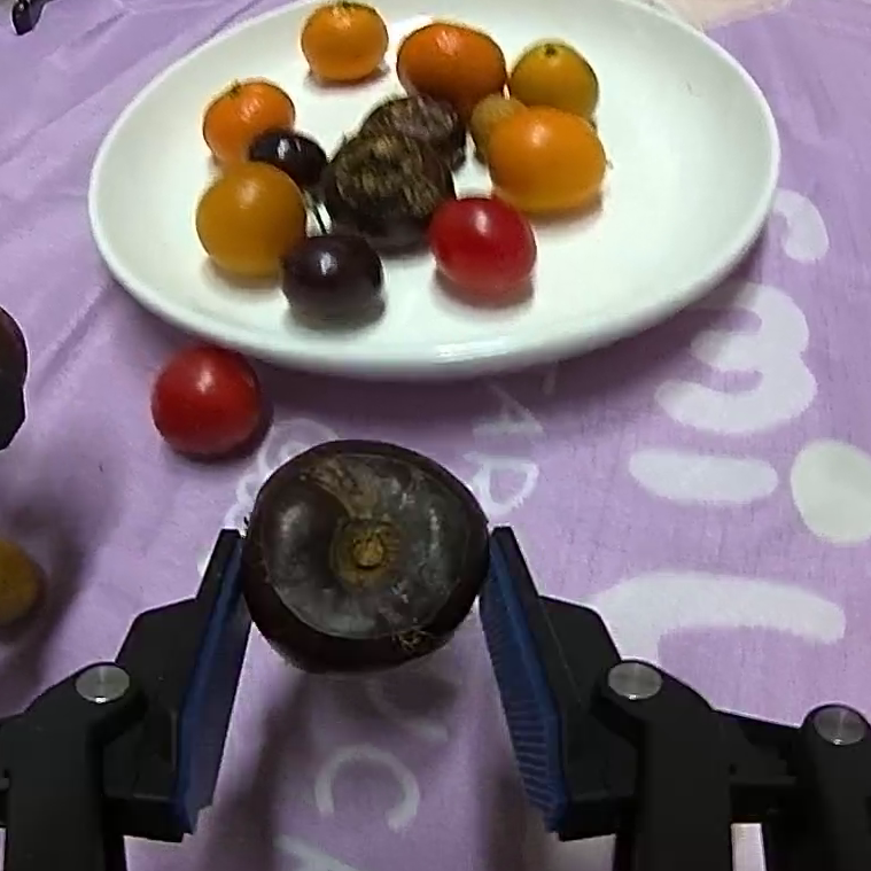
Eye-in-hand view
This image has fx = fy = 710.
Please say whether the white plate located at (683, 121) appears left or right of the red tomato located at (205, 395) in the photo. right
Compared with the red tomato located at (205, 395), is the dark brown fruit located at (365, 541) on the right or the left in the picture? right
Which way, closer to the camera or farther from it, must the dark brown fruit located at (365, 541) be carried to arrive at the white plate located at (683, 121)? farther
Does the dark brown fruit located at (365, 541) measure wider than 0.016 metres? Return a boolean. True
